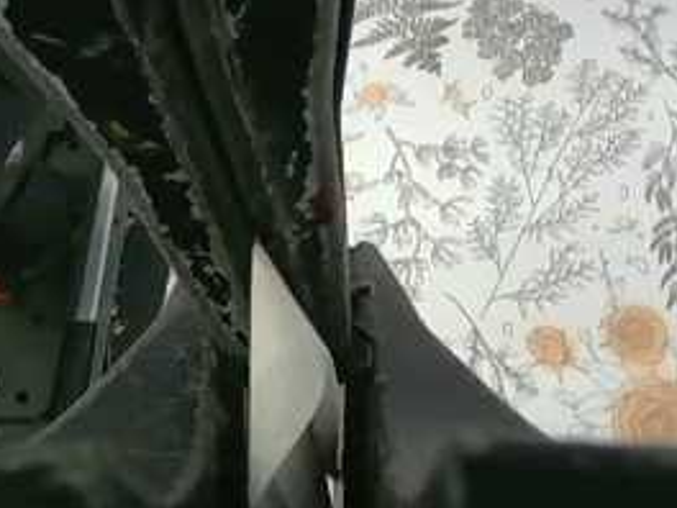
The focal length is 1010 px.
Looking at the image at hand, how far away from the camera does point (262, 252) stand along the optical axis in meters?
0.095

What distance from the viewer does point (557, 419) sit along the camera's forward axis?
0.454 metres

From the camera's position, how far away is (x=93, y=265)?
20.33 inches

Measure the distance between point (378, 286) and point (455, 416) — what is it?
4.0 centimetres

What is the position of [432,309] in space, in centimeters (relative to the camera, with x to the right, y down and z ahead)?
(4.4, 2.5, 48.4)

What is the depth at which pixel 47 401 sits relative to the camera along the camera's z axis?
0.479 m

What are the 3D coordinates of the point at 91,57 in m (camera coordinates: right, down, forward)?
(-0.019, -0.015, 0.074)

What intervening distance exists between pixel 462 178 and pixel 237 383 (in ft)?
1.389

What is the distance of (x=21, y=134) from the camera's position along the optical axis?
430mm

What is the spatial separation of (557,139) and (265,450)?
17.51 inches

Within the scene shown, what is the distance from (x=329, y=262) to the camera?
9.8 cm

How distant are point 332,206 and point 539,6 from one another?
491 mm

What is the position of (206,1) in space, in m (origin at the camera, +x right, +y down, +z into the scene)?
(-0.010, -0.019, 0.074)

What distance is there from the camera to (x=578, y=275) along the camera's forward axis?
1.577 ft

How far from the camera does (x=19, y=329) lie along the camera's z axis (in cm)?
49.7

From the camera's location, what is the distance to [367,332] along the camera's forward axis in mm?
108
